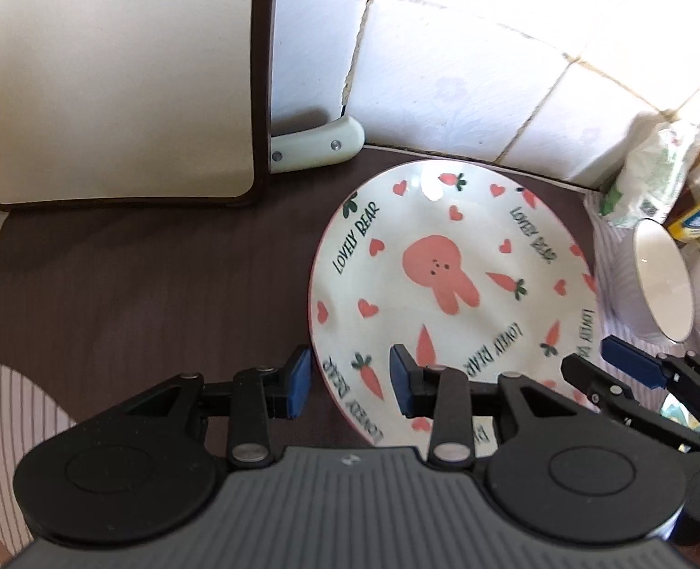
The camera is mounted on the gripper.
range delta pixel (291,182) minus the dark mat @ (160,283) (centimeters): 3.9
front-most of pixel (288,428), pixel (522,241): pixel (288,428)
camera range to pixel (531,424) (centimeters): 6.7
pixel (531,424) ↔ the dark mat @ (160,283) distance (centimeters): 19.8
